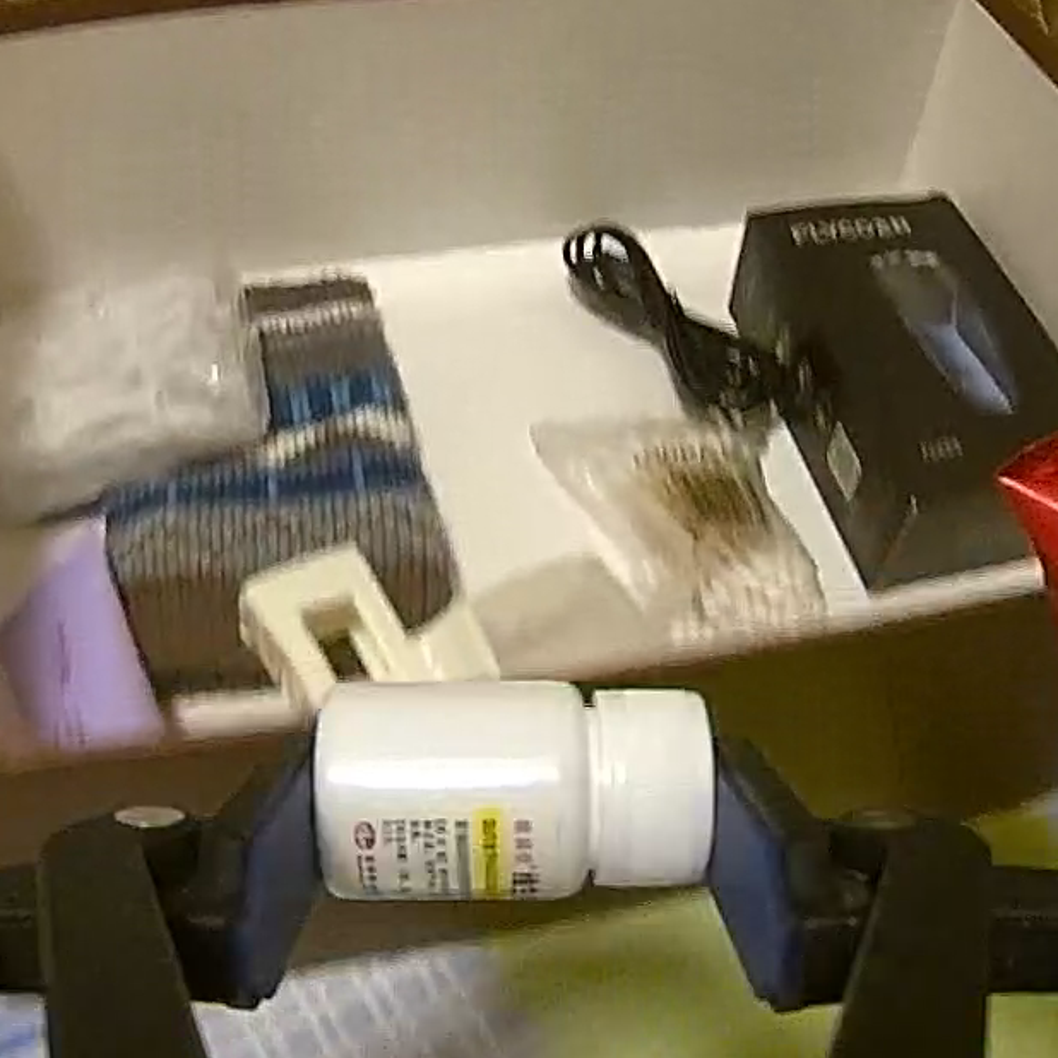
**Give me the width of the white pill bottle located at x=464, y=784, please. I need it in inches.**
I'd put it at 1.0 inches.

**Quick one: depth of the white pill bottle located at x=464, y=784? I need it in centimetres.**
It's roughly 13.4 centimetres from the lens.

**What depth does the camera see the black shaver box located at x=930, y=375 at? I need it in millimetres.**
Somewhere near 360 millimetres.

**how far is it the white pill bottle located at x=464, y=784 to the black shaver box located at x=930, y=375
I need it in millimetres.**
My estimate is 264 millimetres.

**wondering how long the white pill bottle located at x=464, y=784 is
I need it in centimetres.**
That's around 4.4 centimetres.

